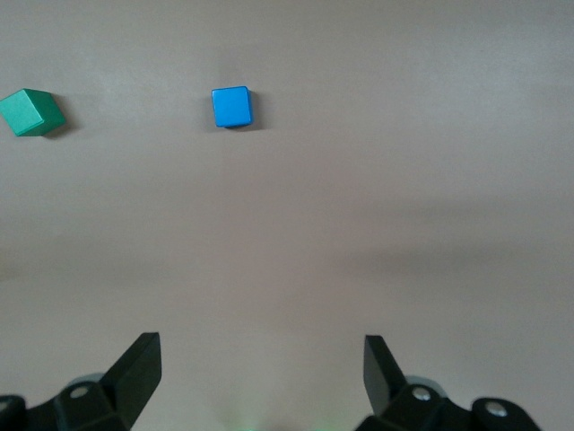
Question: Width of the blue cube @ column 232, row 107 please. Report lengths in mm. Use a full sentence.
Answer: In reality, the blue cube @ column 232, row 107 is 53 mm wide.

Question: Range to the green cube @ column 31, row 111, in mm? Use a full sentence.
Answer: The camera sees the green cube @ column 31, row 111 at a depth of 469 mm.

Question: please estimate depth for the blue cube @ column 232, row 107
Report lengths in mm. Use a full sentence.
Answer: The blue cube @ column 232, row 107 lies at roughly 472 mm from the camera.

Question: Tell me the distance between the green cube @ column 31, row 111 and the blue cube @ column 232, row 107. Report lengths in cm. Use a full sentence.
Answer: The real-world distance between the green cube @ column 31, row 111 and the blue cube @ column 232, row 107 is approximately 27.4 cm.

